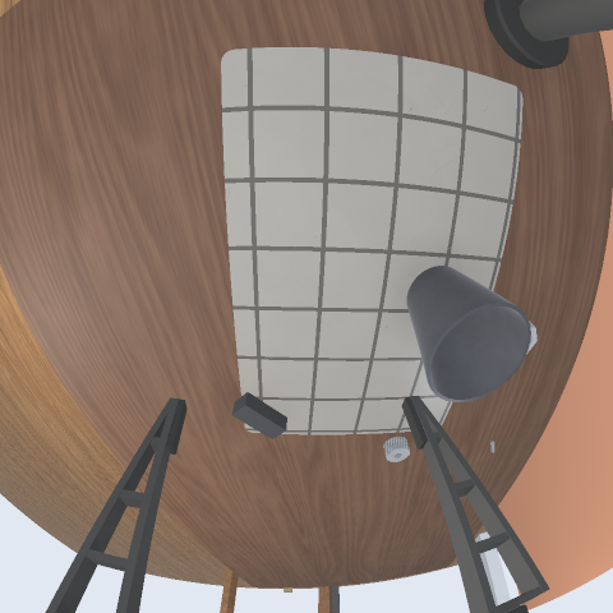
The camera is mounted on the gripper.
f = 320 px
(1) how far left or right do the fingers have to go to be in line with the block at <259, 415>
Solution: 24 mm left
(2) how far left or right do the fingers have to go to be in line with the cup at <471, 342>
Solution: 172 mm right
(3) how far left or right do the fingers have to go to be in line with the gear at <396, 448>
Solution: 151 mm right
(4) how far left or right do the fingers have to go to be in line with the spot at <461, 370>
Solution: 153 mm right
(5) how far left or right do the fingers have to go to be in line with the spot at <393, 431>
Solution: 148 mm right
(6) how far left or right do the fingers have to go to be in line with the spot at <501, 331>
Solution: 183 mm right
